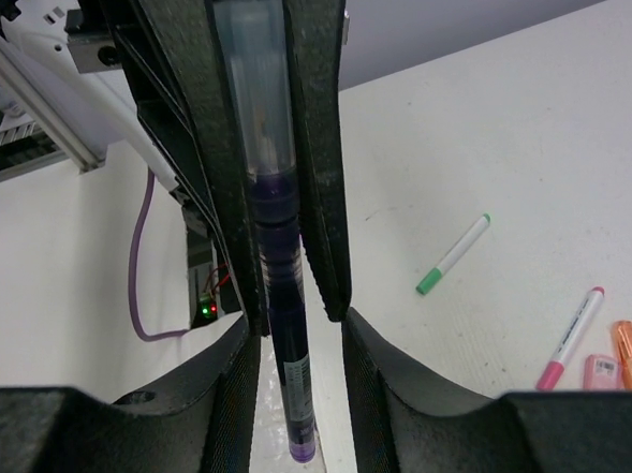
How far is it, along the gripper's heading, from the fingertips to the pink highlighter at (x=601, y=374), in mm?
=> The pink highlighter at (x=601, y=374): 72 millimetres.
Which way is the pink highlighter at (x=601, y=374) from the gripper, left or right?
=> My answer: right.
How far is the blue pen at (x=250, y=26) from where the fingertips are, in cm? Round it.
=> About 10 centimetres from the blue pen at (x=250, y=26).
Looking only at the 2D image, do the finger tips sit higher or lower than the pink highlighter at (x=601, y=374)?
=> In the 2D image, the finger tips appear higher than the pink highlighter at (x=601, y=374).
